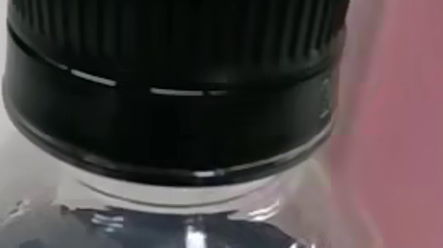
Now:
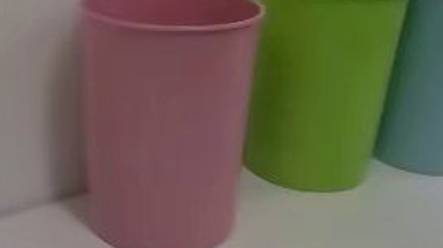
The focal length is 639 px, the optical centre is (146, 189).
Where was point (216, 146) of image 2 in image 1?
out of view
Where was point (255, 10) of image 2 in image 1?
out of view
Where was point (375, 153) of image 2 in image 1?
out of view
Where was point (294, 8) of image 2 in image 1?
out of view
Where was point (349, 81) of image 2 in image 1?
out of view
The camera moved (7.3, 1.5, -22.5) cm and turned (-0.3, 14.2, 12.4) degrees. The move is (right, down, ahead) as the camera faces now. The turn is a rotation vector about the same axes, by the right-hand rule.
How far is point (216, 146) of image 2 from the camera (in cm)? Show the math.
In image 1: out of view, so can't triangulate
Estimated depth ≈ 56.4 cm
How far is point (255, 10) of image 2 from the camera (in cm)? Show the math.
In image 1: out of view, so can't triangulate
Estimated depth ≈ 58.7 cm
